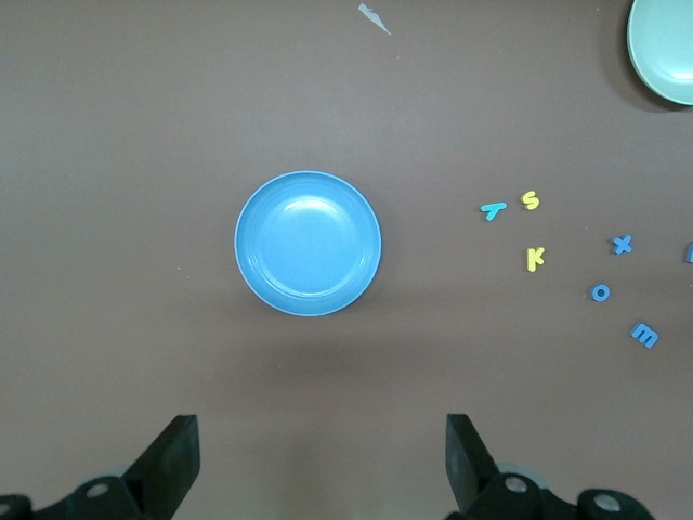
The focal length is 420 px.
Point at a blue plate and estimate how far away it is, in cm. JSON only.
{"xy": [306, 228], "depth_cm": 58.0}
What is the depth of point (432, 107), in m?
0.56
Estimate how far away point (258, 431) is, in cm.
63.0
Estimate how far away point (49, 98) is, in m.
0.55
